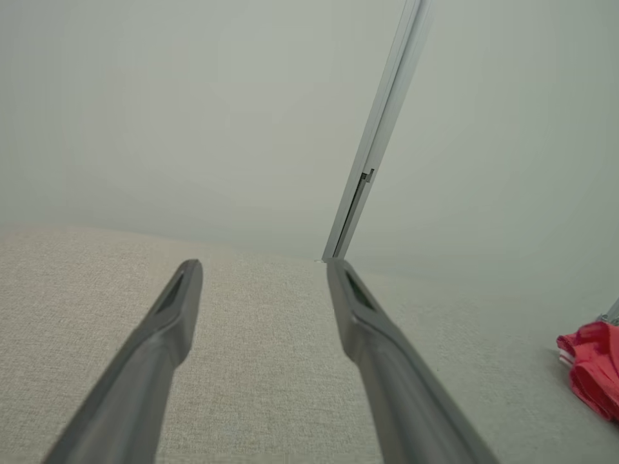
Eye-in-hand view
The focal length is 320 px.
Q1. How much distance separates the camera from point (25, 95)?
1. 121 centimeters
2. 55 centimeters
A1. 2.

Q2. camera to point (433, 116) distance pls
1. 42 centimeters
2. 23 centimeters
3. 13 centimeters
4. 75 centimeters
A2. 4.

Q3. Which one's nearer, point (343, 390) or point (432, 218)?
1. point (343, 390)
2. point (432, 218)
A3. 1.

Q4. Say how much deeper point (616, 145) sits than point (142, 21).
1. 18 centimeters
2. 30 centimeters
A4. 2.

